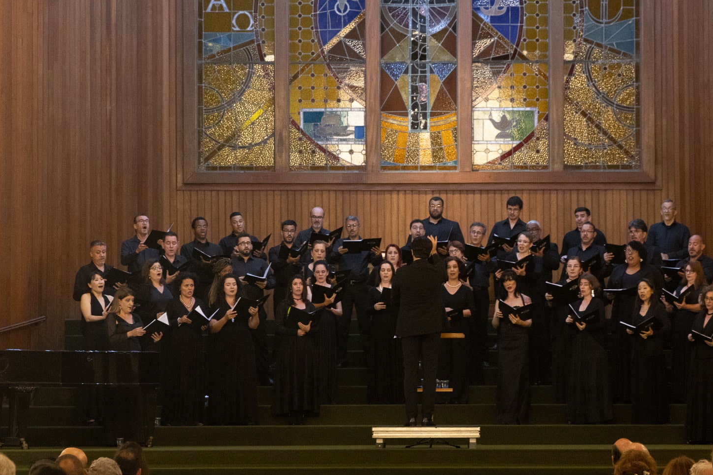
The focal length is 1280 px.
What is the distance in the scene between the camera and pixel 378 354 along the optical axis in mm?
10220

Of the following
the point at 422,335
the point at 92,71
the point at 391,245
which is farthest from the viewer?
the point at 92,71

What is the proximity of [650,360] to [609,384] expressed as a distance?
1.16ft

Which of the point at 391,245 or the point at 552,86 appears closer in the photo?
the point at 391,245

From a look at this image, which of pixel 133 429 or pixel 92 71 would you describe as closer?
pixel 133 429

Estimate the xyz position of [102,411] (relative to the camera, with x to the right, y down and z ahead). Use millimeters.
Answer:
(-1877, 1283, 9529)

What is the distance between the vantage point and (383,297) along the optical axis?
33.9 ft

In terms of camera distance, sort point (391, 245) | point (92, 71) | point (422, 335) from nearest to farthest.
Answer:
point (422, 335) → point (391, 245) → point (92, 71)

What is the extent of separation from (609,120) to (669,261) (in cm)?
369

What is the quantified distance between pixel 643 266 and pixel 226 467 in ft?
12.3

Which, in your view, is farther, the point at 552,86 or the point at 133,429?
the point at 552,86

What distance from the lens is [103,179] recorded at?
43.0 ft

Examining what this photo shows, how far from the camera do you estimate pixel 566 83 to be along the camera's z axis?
45.7ft

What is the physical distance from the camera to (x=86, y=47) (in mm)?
12928

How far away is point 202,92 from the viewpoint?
557 inches

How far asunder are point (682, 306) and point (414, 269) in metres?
2.19

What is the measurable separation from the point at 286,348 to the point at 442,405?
1299mm

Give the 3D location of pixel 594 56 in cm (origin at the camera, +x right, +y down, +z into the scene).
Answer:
(258, -197, 1392)

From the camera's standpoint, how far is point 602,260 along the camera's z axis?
34.4 ft

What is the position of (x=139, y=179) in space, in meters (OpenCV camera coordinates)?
(-2.28, -0.60, 13.59)

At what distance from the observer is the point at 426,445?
9.22 meters

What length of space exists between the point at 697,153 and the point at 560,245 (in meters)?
1.72

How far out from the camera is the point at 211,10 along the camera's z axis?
14199 millimetres
